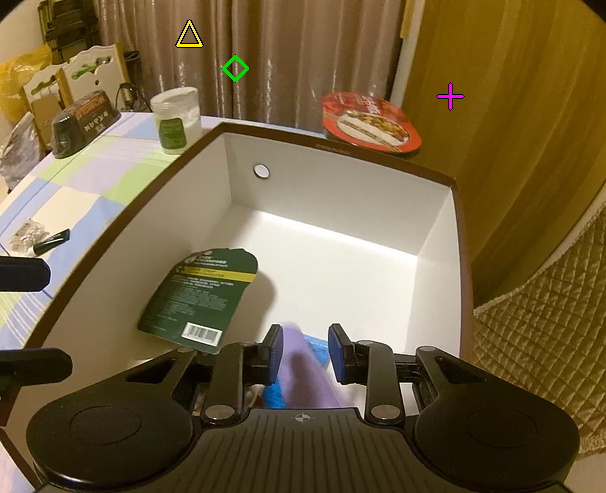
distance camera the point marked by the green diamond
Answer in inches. 46.2 inches
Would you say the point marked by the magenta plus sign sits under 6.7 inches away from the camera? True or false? False
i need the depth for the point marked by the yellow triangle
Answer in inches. 40.9 inches
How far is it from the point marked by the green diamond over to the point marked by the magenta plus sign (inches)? 48.0 inches
